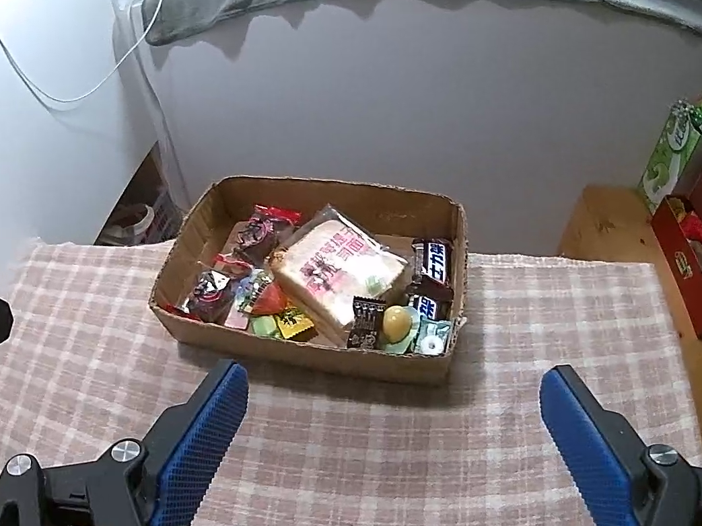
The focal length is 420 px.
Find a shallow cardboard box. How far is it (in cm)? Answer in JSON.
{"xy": [320, 355], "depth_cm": 30.1}
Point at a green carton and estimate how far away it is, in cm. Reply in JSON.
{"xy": [678, 145], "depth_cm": 68.8}
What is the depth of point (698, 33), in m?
0.546
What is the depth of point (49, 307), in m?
0.372
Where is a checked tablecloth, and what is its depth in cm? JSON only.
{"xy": [388, 468], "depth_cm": 29.0}
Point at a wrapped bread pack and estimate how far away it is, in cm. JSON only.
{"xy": [340, 271], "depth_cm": 35.7}
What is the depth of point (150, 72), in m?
0.676
